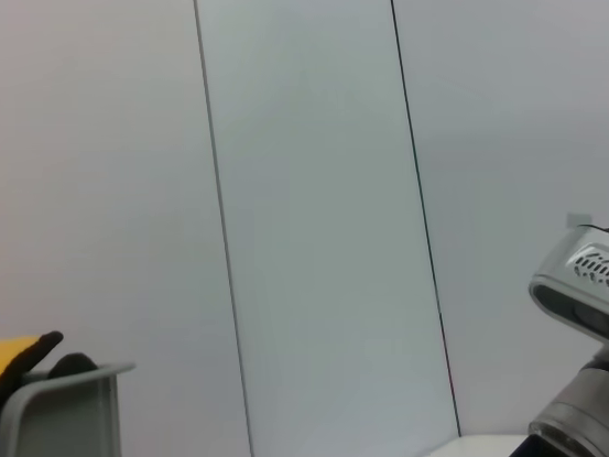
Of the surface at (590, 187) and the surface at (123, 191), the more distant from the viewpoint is the surface at (590, 187).
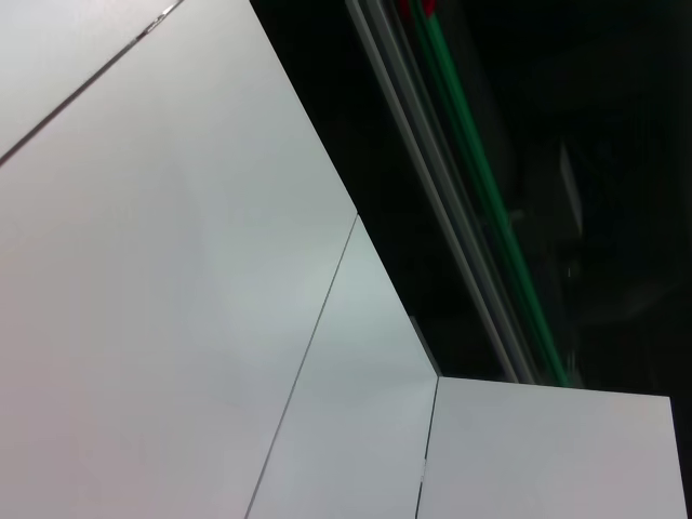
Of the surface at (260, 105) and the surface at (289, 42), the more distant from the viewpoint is the surface at (289, 42).
